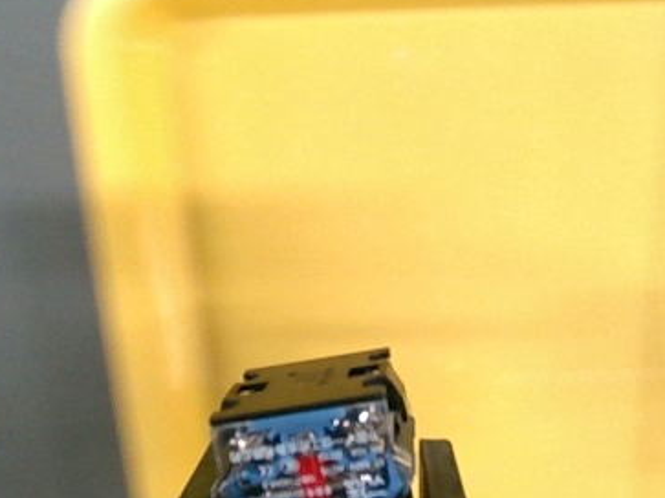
Out of the surface at (588, 335) and the surface at (88, 50), closest to the camera is the surface at (88, 50).
The estimated depth of the tray at pixel (504, 200) from the camera is 275 millimetres.
Of the surface at (469, 165) and the surface at (21, 401), the shallower in depth is the surface at (469, 165).
The z-distance from the camera to the surface at (314, 97) is 270 millimetres.
The distance from the camera to the surface at (532, 211) is 275 millimetres.
The camera sees the surface at (141, 191) at a depth of 267 millimetres.
